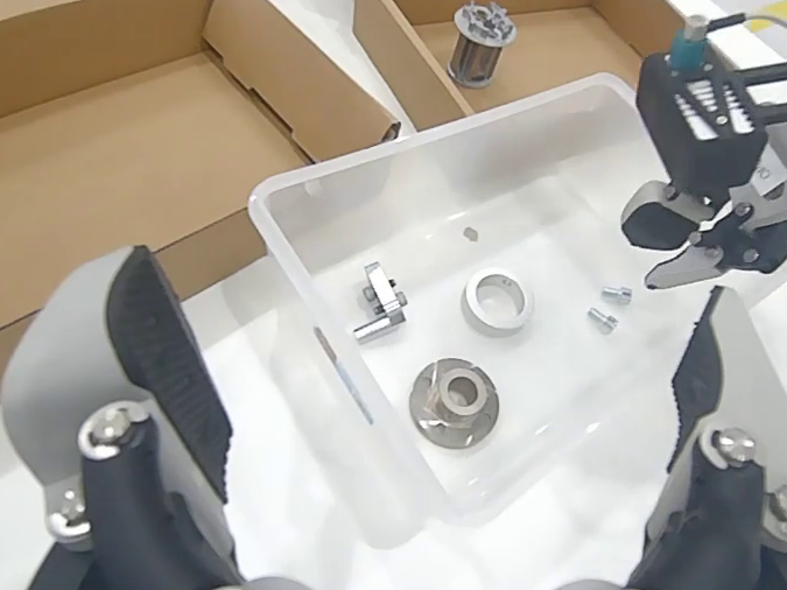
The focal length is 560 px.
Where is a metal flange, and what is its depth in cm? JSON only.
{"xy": [454, 402], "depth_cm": 34.6}
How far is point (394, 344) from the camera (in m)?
0.37
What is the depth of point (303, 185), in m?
0.31
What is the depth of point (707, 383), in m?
0.10
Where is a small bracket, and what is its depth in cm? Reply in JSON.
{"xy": [379, 304], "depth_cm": 37.3}
